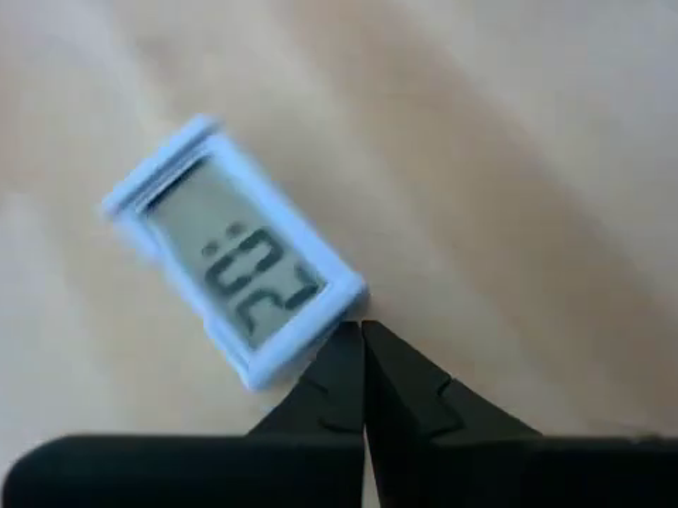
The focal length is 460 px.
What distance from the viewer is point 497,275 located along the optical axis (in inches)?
4.45

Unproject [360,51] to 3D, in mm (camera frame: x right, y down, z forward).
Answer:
(6, -59, 133)

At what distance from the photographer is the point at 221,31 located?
0.14 metres

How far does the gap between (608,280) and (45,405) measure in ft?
0.47

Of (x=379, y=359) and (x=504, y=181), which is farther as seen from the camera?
(x=504, y=181)

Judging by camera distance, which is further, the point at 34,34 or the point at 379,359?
the point at 34,34

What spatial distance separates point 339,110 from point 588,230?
0.234 feet

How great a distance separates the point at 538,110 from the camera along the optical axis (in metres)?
0.12

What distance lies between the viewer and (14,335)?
0.390 ft

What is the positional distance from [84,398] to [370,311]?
76 mm

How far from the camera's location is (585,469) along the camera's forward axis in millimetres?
36

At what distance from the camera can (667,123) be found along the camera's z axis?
0.393ft

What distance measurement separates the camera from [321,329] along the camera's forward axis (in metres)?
0.11

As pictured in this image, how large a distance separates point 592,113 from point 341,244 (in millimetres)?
75

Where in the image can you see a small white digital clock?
[230, 275]

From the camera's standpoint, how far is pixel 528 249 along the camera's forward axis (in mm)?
114

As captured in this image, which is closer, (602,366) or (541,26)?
(602,366)

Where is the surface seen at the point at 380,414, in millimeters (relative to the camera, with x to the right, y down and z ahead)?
(7, 29, 82)
